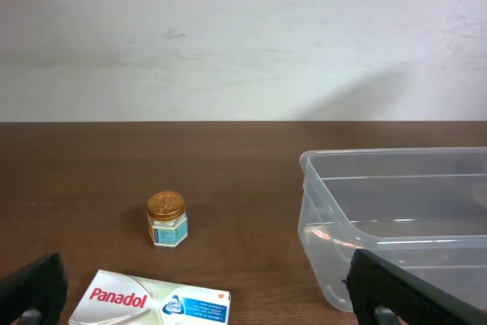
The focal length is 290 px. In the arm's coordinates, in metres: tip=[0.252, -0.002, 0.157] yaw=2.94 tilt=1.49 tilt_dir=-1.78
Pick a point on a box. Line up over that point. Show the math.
Box: pixel (125, 299)
Going straight down, the gripper lands: below the image
Gap right in the image ≈ -0.066 m
Gap up in the image ≈ 0.083 m
Image right, in the arm's axes = (cos(yaw), sin(yaw)) = (cos(2.94), sin(2.94)) = (-0.980, 0.200)
Image up, in the arm's axes = (-sin(yaw), cos(yaw)) = (-0.200, -0.980)
Move = gap right × image right + gap up × image up = -0.066 × (-0.980, 0.200) + 0.083 × (-0.200, -0.980) = (0.048, -0.095) m
New position = tip + move = (0.252, -0.002) + (0.048, -0.095) = (0.300, -0.097) m
Distance to move = √(0.048² + (-0.095)²) = 0.106 m
Lined up already (within 0.02 m)? 0.106 ≥ 0.02, so no
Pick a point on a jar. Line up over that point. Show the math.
Jar: pixel (166, 204)
Going straight down, the gripper lands: below the image
Gap right in the image ≈ -0.044 m
Gap up in the image ≈ 0.179 m
Image right, in the arm's axes = (cos(yaw), sin(yaw)) = (cos(2.94), sin(2.94)) = (-0.980, 0.200)
Image up, in the arm's axes = (-sin(yaw), cos(yaw)) = (-0.200, -0.980)
Move = gap right × image right + gap up × image up = -0.044 × (-0.980, 0.200) + 0.179 × (-0.200, -0.980) = (0.007, -0.184) m
New position = tip + move = (0.252, -0.002) + (0.007, -0.184) = (0.259, -0.186) m
Distance to move = √(0.007² + (-0.184)²) = 0.184 m
Lined up already (within 0.02 m)? 0.184 ≥ 0.02, so no
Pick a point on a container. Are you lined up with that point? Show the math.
Container: pixel (399, 202)
Going straight down, the gripper lands: below the image
Gap right in the image ≈ 0.231 m
Gap up in the image ≈ 0.214 m
Image right, in the arm's axes = (cos(yaw), sin(yaw)) = (cos(2.94), sin(2.94)) = (-0.980, 0.200)
Image up, in the arm's axes = (-sin(yaw), cos(yaw)) = (-0.200, -0.980)
Move = gap right × image right + gap up × image up = 0.231 × (-0.980, 0.200) + 0.214 × (-0.200, -0.980) = (-0.269, -0.164) m
New position = tip + move = (0.252, -0.002) + (-0.269, -0.164) = (-0.017, -0.166) m
Distance to move = √((-0.269)² + (-0.164)²) = 0.315 m
Lined up (within 0.02 m)? 0.315 ≥ 0.02, so no
